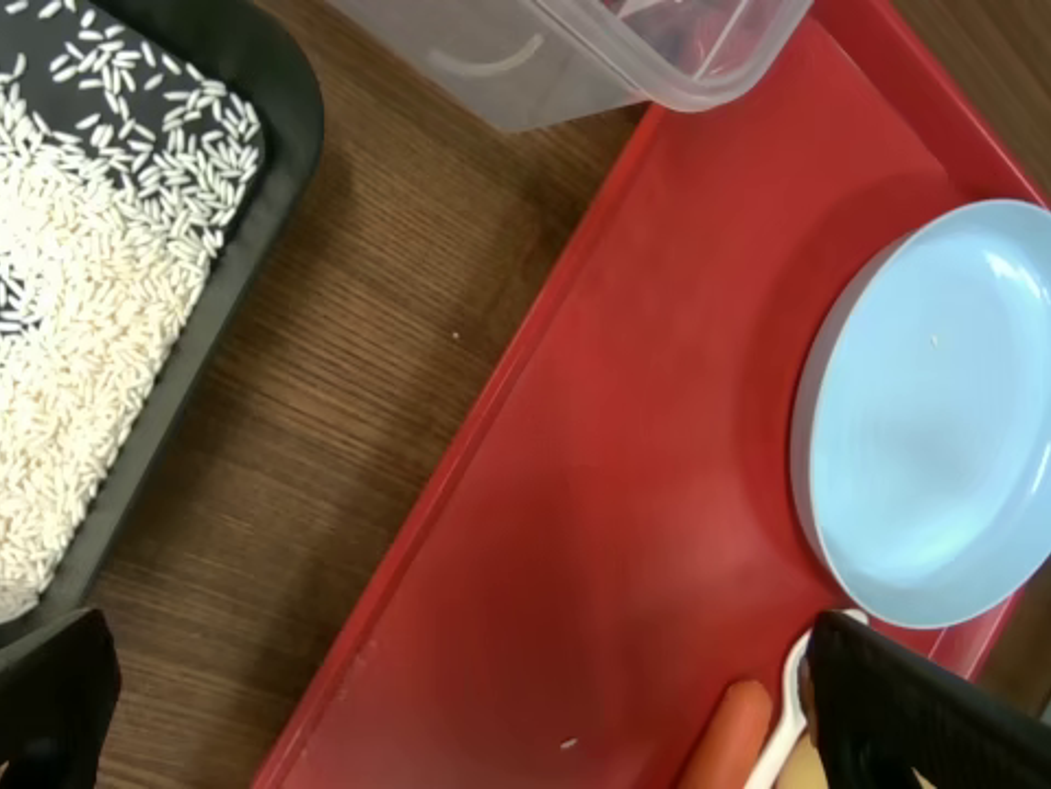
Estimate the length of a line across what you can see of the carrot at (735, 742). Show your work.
Actual size: about 2.3 cm
Edges: (706, 729), (758, 753)
Size in pixels = sqrt((758 - 706)^2 + (753 - 729)^2) = 57 px
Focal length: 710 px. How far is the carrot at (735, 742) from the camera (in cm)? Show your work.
Distance = focal length * actual size / size in pixels = 710 * 2.3 / 57 = 28.6 cm
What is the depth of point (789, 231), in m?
0.28
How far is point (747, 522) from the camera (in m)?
0.29
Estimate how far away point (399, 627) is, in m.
0.24
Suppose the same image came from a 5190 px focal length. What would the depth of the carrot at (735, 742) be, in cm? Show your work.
Distance = focal length * actual size / size in pixels = 5190 * 2.3 / 57 = 209.4 cm
